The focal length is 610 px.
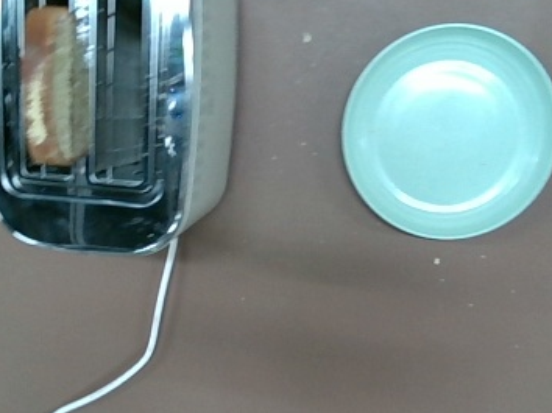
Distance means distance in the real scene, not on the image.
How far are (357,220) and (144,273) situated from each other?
231mm

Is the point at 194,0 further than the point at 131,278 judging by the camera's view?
No

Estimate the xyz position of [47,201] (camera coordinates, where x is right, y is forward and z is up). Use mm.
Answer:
(-166, 442, 3)

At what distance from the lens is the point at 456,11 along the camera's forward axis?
1.858ft

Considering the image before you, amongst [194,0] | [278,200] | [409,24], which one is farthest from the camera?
[278,200]

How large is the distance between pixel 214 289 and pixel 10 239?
226 mm

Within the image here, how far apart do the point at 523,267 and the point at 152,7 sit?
0.425 metres

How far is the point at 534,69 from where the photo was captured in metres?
0.545

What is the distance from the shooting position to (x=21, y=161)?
43.8 cm

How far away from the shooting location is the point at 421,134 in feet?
1.901

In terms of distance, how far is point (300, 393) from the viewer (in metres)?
0.643

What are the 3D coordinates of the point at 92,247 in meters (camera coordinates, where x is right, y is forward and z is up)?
(-0.135, 0.446, -0.030)

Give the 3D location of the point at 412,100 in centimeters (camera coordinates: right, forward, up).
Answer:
(12.9, 57.5, 10.0)

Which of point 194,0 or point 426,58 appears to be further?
point 426,58

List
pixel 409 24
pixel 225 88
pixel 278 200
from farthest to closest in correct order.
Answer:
pixel 278 200
pixel 409 24
pixel 225 88

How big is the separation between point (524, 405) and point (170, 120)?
0.472 meters

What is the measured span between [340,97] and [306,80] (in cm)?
3.7

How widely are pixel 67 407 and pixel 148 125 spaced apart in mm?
400

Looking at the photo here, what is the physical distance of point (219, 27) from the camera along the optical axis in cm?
49.7

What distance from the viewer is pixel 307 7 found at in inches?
22.82

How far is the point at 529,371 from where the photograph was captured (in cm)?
61.3

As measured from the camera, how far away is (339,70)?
1.922ft

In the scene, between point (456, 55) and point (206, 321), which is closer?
point (456, 55)
